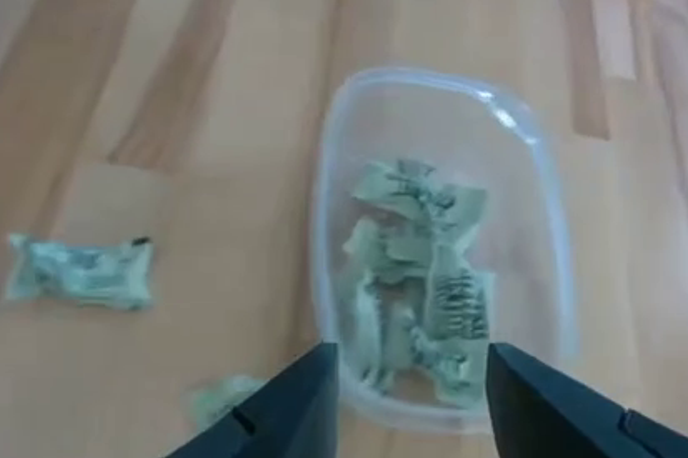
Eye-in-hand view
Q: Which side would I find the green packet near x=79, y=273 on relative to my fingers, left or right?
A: In the photo, the green packet near x=79, y=273 is found to the left of the gripper.
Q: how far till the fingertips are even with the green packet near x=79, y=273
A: Measured along the approach axis, the fingertips are short of the green packet near x=79, y=273 by 9.4 cm.
